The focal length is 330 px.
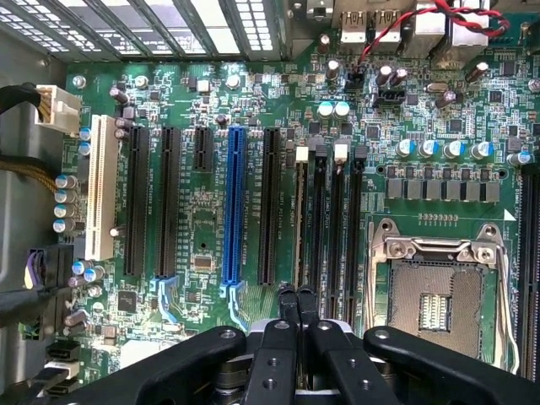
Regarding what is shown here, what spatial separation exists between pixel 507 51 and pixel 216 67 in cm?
16.6

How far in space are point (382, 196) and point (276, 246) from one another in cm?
6.8

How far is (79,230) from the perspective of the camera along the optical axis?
0.683 ft

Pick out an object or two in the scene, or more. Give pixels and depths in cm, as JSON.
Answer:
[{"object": "motherboard", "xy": [203, 212], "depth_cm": 20.1}]

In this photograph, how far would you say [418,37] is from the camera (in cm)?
16.6

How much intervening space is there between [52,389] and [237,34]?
23.3cm

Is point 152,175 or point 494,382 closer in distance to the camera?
point 494,382

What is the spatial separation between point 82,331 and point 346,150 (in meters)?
0.195

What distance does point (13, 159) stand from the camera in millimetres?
177

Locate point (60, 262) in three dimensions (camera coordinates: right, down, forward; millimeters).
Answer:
(-125, 34, 196)

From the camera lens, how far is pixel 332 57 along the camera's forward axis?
193 mm

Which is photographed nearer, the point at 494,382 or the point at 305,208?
the point at 494,382

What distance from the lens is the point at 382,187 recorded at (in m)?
0.190

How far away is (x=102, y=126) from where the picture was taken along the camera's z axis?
0.192 meters

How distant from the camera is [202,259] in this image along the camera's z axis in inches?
7.89

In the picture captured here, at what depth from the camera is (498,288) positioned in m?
0.181

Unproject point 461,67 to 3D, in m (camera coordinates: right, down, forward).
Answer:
(0.107, -0.078, 0.183)

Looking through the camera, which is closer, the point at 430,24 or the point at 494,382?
the point at 494,382
